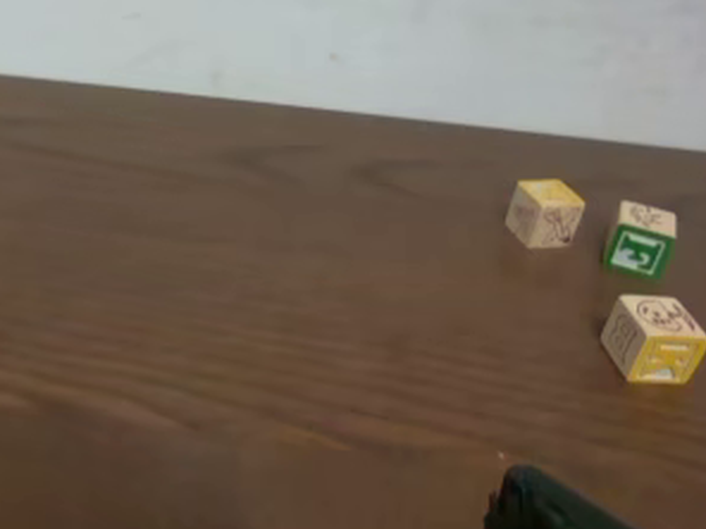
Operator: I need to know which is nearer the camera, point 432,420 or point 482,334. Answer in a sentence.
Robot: That's point 432,420.
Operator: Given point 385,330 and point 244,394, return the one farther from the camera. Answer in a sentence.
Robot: Point 385,330 is the farther one.
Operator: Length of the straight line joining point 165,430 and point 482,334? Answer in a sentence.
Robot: It's about 6.7 inches.
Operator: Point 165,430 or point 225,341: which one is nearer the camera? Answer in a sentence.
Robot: Point 165,430 is closest.
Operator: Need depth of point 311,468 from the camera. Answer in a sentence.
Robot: I'd estimate 12.4 inches.
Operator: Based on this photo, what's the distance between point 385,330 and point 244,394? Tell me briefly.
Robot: About 3.4 inches, straight-line.
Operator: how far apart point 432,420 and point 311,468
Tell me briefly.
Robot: Somewhere around 2.5 inches.
